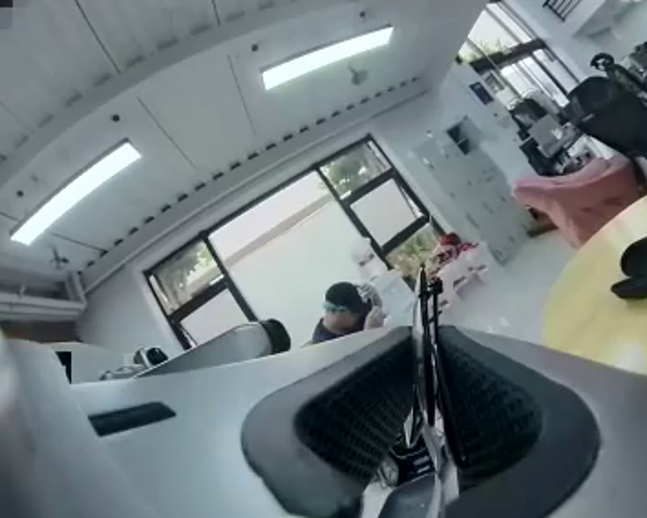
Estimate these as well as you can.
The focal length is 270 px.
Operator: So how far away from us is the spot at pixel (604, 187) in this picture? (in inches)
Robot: Close to 37.1 in.
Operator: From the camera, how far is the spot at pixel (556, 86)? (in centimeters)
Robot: Estimated at 370.7 cm.
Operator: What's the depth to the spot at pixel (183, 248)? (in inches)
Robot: Looks like 141.9 in.
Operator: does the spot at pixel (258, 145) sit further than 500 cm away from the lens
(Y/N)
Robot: N
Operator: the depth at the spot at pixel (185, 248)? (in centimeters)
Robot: It's about 360.1 cm away.
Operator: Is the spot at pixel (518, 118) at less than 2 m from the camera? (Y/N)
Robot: N
